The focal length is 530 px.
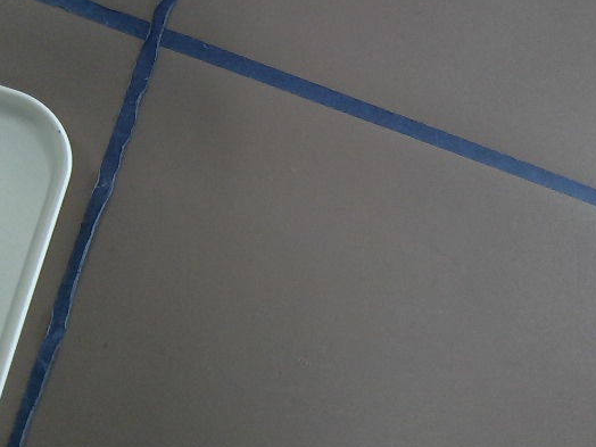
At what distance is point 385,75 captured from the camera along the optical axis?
0.30 metres

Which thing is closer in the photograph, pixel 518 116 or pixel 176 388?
pixel 176 388

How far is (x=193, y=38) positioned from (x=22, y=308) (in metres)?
0.17

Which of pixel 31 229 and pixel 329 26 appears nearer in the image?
pixel 31 229

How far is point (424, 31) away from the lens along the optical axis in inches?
12.03

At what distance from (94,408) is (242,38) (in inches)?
8.38

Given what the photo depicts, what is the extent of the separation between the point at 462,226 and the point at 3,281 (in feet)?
0.82

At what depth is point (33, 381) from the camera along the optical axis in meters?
0.28

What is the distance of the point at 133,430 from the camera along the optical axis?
0.939 feet

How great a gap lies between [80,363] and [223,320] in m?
0.08

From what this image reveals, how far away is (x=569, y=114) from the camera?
0.32 m

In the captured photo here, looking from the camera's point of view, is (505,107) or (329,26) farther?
(505,107)

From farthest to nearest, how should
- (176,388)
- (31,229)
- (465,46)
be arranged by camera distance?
(465,46), (176,388), (31,229)

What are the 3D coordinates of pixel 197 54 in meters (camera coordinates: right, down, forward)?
(-0.054, -0.091, 0.284)

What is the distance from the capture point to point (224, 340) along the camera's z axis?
29.3cm

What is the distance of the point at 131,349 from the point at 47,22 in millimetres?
175

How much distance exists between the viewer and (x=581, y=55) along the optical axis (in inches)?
12.77

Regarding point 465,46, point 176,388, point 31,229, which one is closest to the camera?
point 31,229

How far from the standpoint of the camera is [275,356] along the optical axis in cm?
29.8

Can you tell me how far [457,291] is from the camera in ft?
1.04

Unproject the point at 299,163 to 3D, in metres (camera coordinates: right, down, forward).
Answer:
(0.001, -0.034, 0.296)

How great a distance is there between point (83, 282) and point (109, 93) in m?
0.10

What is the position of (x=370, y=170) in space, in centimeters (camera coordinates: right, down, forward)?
(4.2, -3.1, 30.3)
